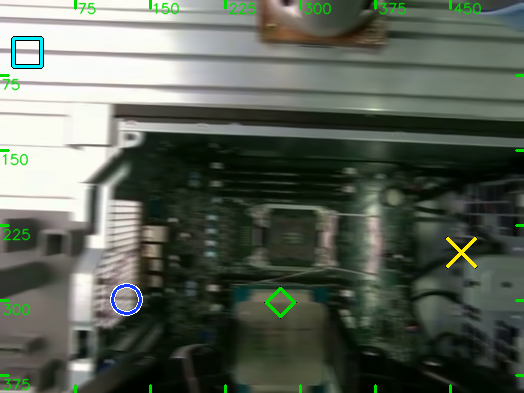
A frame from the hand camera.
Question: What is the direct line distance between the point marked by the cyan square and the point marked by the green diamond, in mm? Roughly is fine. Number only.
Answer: 455

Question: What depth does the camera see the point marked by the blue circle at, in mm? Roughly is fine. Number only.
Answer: 309

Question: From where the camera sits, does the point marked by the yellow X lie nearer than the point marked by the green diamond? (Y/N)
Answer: N

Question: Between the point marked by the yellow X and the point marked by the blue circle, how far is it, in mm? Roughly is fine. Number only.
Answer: 322

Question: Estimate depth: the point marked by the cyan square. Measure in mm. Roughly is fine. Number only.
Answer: 401

